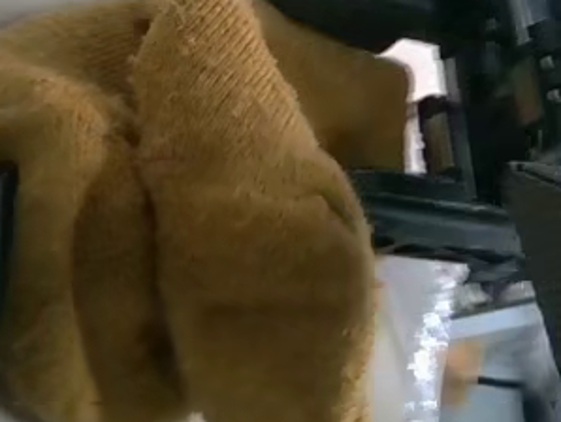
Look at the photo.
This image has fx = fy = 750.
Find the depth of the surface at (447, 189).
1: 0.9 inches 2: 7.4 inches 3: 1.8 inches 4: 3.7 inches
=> 2
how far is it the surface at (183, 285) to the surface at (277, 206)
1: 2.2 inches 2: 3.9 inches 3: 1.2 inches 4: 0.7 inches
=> 4
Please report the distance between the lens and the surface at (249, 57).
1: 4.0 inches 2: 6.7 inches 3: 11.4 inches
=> 1
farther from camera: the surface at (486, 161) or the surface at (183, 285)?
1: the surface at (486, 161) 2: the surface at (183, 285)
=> 1
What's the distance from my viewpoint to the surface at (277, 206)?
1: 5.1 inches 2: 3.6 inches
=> 2
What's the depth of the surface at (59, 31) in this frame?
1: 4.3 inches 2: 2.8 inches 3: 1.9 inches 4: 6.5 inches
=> 1
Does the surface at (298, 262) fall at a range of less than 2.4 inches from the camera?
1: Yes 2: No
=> 2
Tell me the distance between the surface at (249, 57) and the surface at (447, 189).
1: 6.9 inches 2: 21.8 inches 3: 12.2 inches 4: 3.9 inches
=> 4
